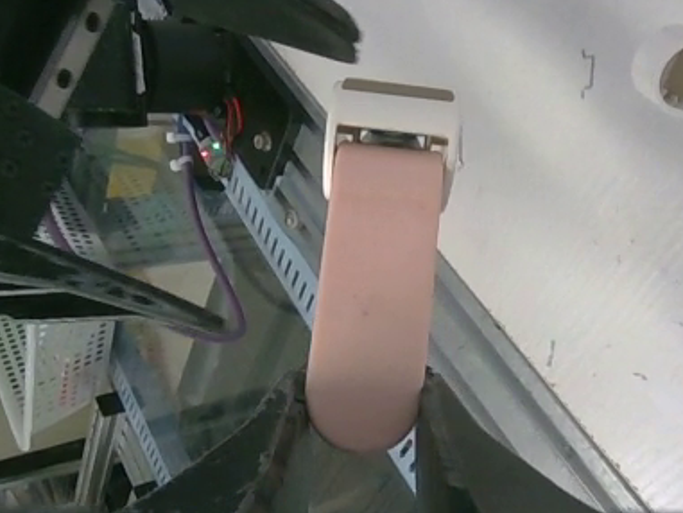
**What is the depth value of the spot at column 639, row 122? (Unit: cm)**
Approx. 27.0 cm.

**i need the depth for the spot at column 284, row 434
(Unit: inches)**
Approx. 4.0 in.

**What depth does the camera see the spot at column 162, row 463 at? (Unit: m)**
Approx. 0.756 m.

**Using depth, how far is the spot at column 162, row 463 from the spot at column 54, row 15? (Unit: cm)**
Approx. 62.6 cm.

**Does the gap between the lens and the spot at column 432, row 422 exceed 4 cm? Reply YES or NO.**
YES.

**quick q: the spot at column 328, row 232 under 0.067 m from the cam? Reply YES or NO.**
NO.

